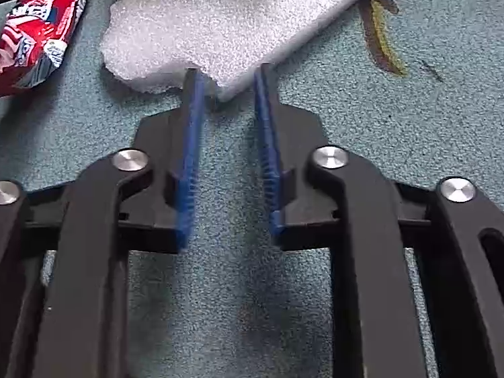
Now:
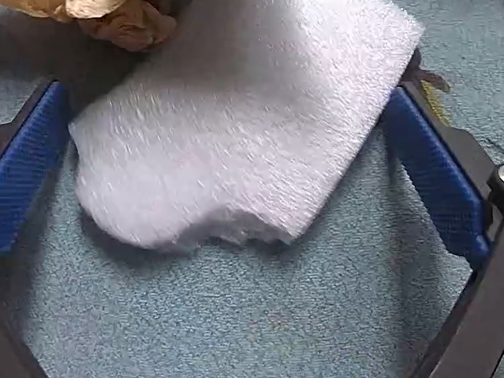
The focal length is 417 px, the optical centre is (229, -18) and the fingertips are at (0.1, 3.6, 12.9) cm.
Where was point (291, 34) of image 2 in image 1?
out of view
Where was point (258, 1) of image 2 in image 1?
out of view
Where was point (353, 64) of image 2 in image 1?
out of view
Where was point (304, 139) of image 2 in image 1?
[254, 23]
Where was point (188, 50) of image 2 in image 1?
out of view
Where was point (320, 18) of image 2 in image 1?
out of view
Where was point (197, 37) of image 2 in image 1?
out of view
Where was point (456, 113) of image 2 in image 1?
[397, 32]
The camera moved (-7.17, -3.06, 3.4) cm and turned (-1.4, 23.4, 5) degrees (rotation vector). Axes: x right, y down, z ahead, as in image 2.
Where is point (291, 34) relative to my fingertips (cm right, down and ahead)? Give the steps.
Match in image 1: out of view, so can't triangulate
Estimated depth ~ 11.6 cm
Right of the camera = (x - centre x) * depth / focal length = (291 - 229) * 11.6 / 417 = 1.7 cm
Down from the camera = (y - centre y) * depth / focal length = (34 - (-18)) * 11.6 / 417 = 1.4 cm
Offset = (right, down, depth) - fingertips = (1.7, 1.4, 11.6) - (0.1, 3.6, 12.9) = (1.6, -2.2, -1.3) cm
Would closing now pinch that exact spot? no
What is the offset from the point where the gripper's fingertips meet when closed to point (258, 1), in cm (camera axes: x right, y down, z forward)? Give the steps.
Match in image 1: out of view, so can't triangulate
Estimated depth ~ 12.3 cm
Right of the camera = (x - centre x) * depth / focal length = (258 - 229) * 12.3 / 417 = 0.9 cm
Down from the camera = (y - centre y) * depth / focal length = (1 - (-18)) * 12.3 / 417 = 0.6 cm
Offset = (right, down, depth) - fingertips = (0.9, 0.6, 12.3) - (0.1, 3.6, 12.9) = (0.8, -3.0, -0.6) cm
Would closing now pinch that exact spot? no
